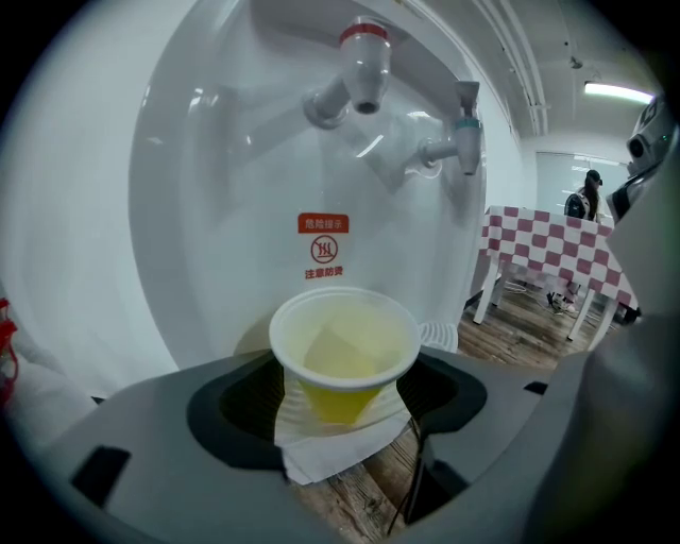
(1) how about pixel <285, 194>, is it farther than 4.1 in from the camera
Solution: no
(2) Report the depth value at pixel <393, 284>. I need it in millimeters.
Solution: 141
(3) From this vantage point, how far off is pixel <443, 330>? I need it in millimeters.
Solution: 178
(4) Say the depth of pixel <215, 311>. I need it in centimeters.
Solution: 7.3
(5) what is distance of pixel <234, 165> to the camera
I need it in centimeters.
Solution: 6.1
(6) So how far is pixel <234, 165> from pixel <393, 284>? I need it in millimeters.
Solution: 142
